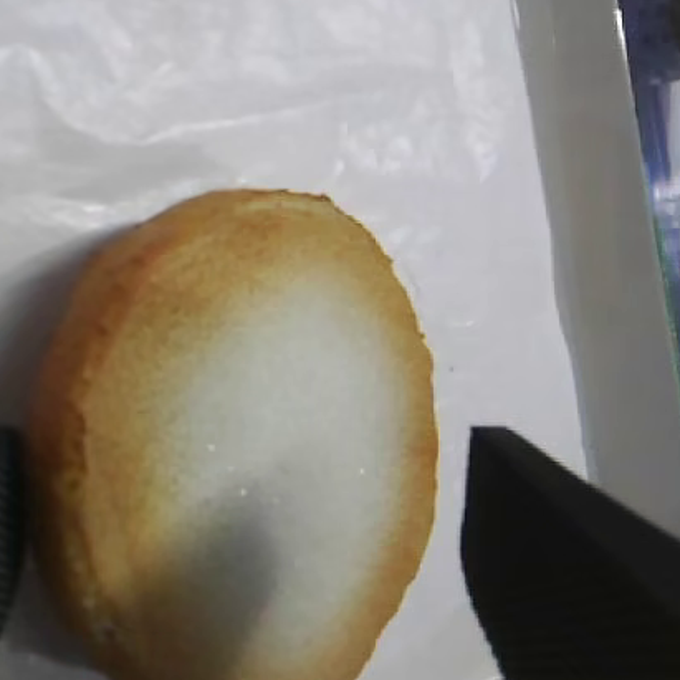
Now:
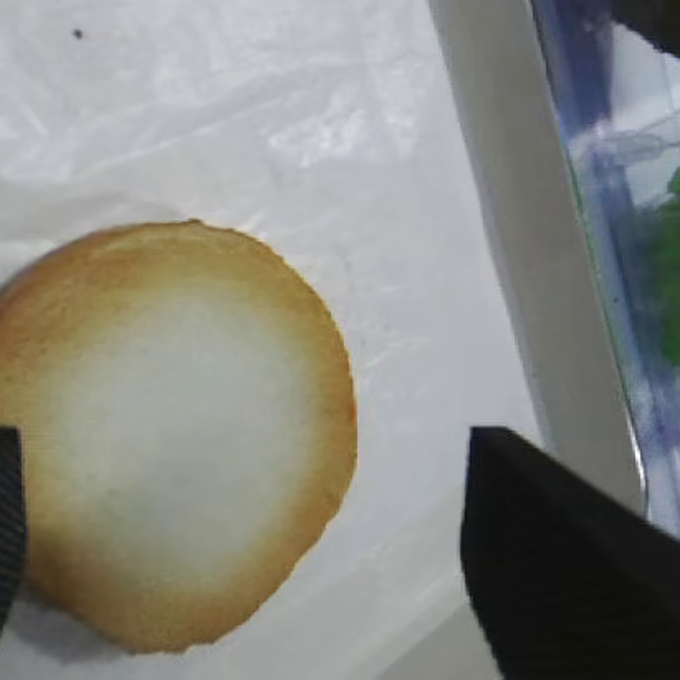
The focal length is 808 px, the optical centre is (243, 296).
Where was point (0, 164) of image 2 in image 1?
[68, 108]
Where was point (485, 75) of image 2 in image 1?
[565, 106]
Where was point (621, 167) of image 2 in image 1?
[677, 232]
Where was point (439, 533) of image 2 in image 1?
hidden
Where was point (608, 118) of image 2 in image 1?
[667, 179]
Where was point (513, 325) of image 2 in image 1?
[577, 382]
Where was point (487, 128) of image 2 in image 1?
[563, 163]
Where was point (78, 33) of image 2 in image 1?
out of view
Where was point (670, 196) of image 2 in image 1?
out of view
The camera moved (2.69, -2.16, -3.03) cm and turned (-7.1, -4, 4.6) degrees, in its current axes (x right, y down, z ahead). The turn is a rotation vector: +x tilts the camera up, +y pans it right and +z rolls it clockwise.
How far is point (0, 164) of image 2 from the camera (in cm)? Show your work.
In image 1: (68, 108)
Lens distortion: small
Corrected for the turn = (68, 108) rotated by (7.1, 4, -4.6) degrees = (102, 15)
Parallax in y = 15 − 164 = -149 px
Pixels from centre = 15 − 296 = -281 px
Depth = (focal length × move down − pixels from centre × move ahead) / parallax = (808 × (-2.16) − (-281) × (-3.03)) / (-149) = (-1745.28 − 851.43) / (-149) = -2596.71 / (-149) = 17.4 cm
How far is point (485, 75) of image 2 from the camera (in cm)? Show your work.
In image 1: (565, 106)
Lens distortion: small
Corrected for the turn = (565, 106) rotated by (7.1, 4, -4.6) degrees = (625, -41)
Parallax in x = 625 − 485 = 140 px
Pixels from centre = 625 − 243 = 382 px
Depth = (focal length × move right − pixels from centre × move ahead) / parallax = (808 × 2.69 − 382 × (-3.03)) / 140 = (2173.52 − (-1157.46)) / 140 = 3330.98 / 140 = 23.8 cm
